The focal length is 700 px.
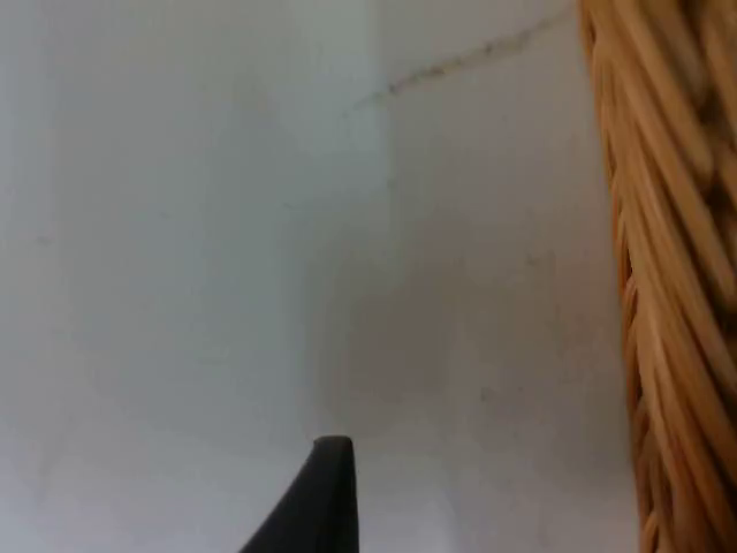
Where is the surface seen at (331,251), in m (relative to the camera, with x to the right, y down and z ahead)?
(-0.009, -0.008, 0.153)

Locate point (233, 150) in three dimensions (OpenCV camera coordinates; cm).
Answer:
(-3.0, -3.0, 15.1)

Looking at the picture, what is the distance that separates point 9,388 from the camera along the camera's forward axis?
0.145m

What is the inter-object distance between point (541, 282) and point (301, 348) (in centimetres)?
5.6

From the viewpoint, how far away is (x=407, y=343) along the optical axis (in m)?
0.155

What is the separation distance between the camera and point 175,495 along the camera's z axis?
0.486ft

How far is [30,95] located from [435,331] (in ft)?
0.322

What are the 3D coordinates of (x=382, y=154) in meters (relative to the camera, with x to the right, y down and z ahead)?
(0.002, -0.030, 0.155)

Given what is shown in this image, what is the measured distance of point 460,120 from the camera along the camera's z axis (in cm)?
15.8

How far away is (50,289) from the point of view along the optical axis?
14.6cm

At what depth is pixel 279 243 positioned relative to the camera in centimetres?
15.2

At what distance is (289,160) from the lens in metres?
0.153

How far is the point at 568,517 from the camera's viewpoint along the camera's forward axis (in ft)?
0.522

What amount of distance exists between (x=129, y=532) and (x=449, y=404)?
0.072m

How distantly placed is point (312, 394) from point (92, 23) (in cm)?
9.0

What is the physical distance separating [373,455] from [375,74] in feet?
0.273

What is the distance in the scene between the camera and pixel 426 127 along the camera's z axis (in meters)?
0.157

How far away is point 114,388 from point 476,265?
8.1 cm
